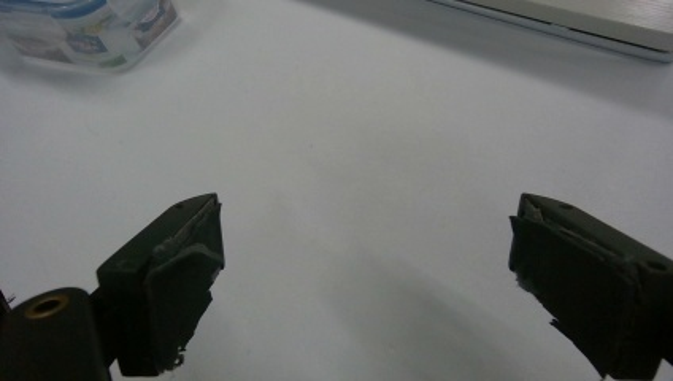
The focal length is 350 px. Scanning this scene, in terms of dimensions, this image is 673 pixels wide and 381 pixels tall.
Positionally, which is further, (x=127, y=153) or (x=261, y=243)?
(x=127, y=153)

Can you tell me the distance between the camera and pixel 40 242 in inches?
6.56

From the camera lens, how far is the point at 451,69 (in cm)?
20.5

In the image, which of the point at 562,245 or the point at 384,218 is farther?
the point at 384,218

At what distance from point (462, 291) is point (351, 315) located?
0.044m

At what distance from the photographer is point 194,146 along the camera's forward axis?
0.629ft

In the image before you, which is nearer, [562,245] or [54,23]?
[562,245]

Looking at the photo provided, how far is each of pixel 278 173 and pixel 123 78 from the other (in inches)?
5.92

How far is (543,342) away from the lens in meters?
0.120

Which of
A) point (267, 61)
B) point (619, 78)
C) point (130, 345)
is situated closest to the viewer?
point (130, 345)

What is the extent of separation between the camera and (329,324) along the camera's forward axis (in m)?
0.131

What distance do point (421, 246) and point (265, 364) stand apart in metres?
0.076

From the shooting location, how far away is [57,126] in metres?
0.215

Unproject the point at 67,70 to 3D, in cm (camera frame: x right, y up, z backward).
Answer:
(-19.5, 8.7, -24.9)

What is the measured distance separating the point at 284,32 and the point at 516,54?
0.154 meters

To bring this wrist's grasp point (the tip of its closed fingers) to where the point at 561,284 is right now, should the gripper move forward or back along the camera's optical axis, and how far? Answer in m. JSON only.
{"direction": "back", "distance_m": 0.038}

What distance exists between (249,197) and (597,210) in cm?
15.4

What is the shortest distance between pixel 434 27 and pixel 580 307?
0.689 feet

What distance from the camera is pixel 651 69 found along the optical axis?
0.186 metres

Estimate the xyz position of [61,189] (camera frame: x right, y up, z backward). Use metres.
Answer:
(-0.148, 0.000, -0.185)

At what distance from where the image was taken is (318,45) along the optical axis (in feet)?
0.769

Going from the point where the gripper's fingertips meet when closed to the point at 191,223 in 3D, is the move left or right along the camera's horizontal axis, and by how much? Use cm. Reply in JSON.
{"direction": "left", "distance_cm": 4.1}

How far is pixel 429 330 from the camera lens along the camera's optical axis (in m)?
0.126

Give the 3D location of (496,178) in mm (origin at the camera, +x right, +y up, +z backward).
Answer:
(74, 5, -159)

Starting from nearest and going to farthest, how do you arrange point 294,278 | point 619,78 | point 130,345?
point 130,345
point 294,278
point 619,78

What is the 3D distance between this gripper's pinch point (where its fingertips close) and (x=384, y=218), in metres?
0.044

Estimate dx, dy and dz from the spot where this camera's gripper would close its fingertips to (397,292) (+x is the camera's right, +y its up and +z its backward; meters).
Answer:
(0.015, -0.034, -0.022)
